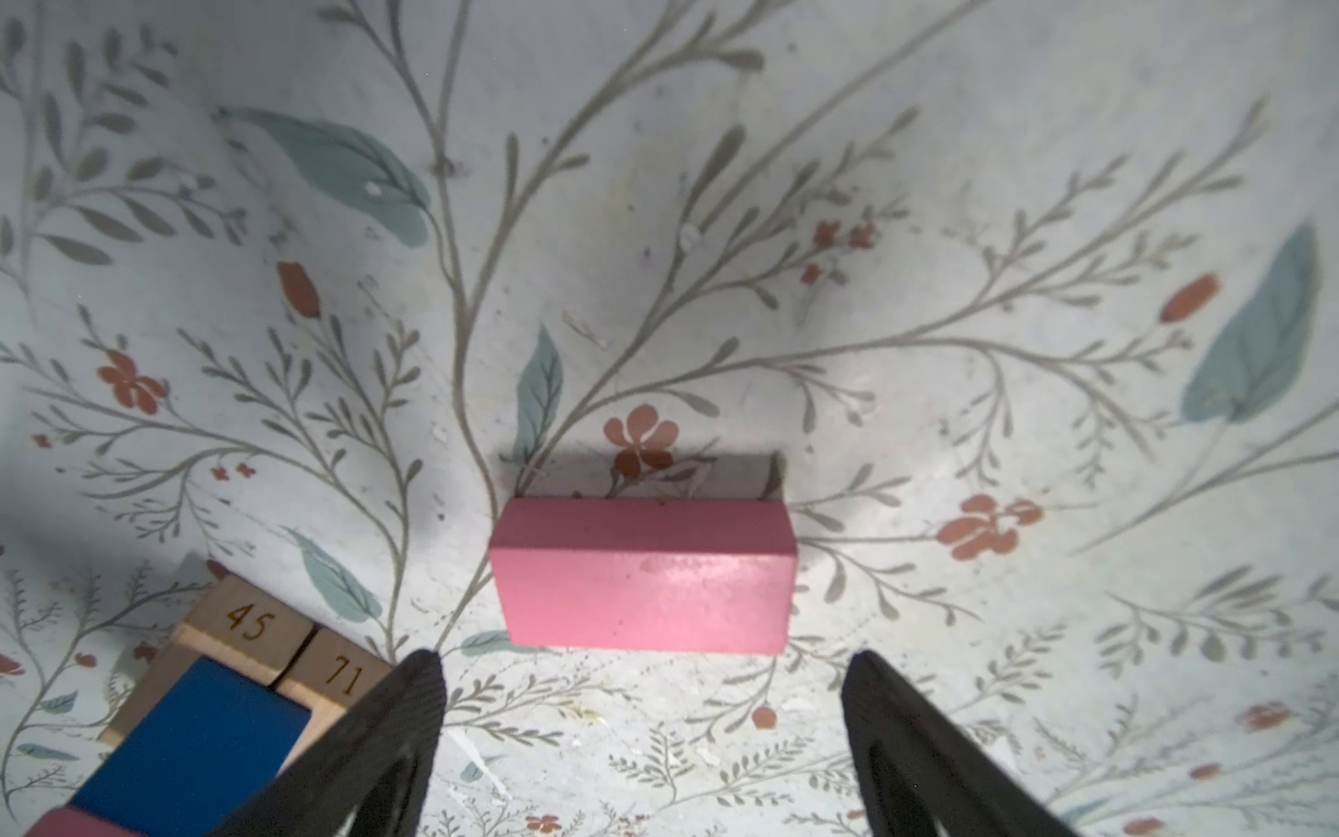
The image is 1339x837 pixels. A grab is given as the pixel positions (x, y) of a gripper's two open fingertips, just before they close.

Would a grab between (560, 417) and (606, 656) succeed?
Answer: Yes

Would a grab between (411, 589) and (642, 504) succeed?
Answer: No

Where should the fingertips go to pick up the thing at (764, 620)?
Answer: [[627, 396], [669, 672]]

